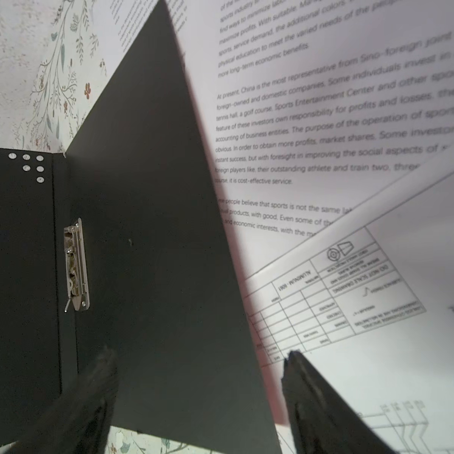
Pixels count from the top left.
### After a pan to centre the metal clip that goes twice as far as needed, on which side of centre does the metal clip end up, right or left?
Right.

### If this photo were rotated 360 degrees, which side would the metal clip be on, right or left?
Left.

